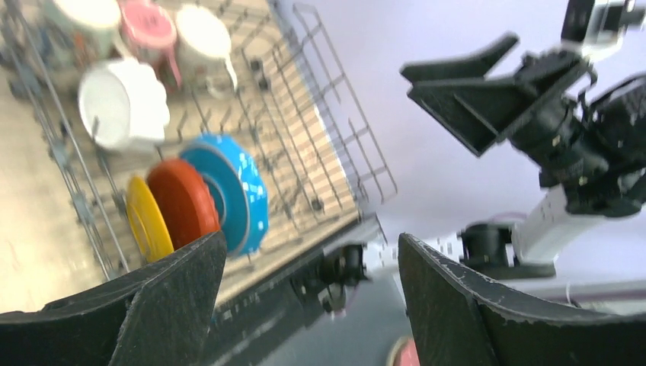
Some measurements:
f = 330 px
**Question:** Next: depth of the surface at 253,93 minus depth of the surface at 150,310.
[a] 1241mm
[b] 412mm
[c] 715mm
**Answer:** [c]

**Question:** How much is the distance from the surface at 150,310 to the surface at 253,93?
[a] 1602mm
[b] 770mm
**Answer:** [b]

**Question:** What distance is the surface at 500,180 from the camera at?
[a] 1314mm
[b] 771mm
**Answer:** [b]

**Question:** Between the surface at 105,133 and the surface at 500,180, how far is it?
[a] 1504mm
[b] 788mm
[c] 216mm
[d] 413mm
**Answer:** [b]

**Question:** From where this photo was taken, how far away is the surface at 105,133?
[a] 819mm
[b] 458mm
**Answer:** [b]

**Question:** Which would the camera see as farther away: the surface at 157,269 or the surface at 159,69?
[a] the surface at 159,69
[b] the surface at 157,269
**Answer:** [a]

